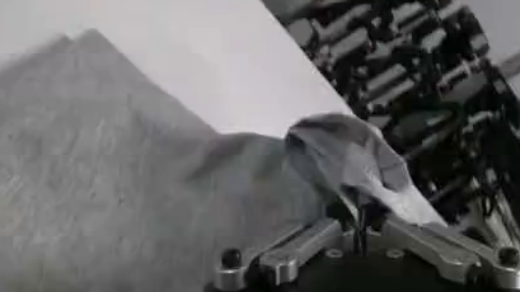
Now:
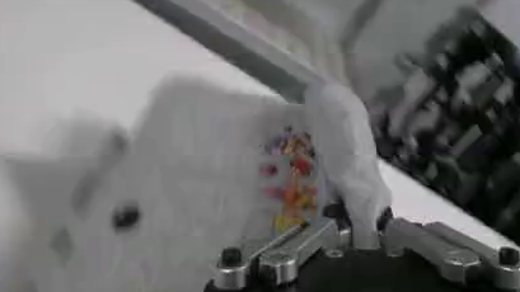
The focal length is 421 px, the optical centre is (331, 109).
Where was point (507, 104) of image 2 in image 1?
[433, 53]
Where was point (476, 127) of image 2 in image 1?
[398, 66]
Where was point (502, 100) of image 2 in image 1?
[429, 48]
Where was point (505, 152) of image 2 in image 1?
[418, 107]
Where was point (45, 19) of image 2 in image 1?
out of view
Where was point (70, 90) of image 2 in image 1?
out of view
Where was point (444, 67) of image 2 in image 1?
out of view
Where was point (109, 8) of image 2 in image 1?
out of view
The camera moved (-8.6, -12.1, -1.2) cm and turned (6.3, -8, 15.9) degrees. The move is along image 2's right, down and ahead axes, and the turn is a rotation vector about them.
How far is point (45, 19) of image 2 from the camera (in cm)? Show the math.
In image 1: out of view, so can't triangulate
Depth ≈ 39.0 cm
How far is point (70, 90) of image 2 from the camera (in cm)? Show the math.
In image 1: out of view, so can't triangulate
Depth ≈ 34.3 cm
